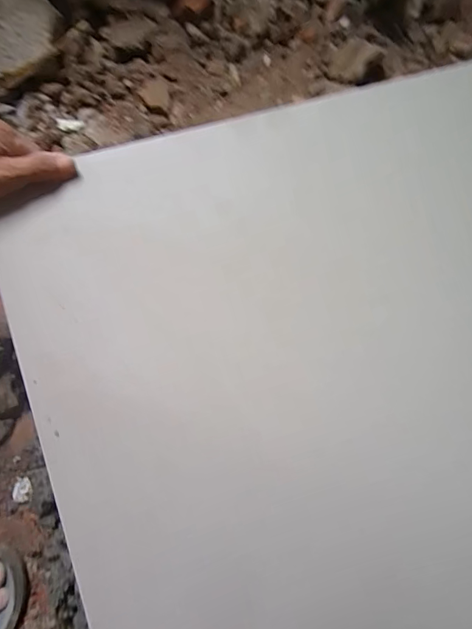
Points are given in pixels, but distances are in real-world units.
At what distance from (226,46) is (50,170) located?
0.405m

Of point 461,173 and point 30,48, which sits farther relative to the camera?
point 30,48

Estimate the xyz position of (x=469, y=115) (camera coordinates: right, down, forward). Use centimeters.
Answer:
(26.8, -22.7, 40.9)

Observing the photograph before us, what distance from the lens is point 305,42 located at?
56.6 centimetres

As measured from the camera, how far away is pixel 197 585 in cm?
53.8

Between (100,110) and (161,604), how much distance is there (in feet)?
2.335

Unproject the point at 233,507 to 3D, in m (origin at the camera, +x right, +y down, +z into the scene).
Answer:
(-0.003, 0.300, 0.598)

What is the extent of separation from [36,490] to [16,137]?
365 millimetres

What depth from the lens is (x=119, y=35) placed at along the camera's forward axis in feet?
1.829

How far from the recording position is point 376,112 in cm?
40.3

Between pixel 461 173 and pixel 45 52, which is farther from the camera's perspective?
pixel 45 52

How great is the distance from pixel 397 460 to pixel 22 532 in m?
0.492

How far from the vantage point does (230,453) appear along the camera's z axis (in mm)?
621

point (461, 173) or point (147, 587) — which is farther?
point (147, 587)

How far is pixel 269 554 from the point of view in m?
0.550

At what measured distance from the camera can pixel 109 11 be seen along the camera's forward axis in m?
0.581

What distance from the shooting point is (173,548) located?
576 mm

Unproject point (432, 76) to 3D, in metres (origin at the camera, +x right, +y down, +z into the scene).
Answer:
(0.211, -0.255, 0.383)

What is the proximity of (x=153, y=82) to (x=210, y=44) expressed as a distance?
0.365 ft

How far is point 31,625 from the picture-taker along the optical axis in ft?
1.377

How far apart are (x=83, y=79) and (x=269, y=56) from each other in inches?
11.36
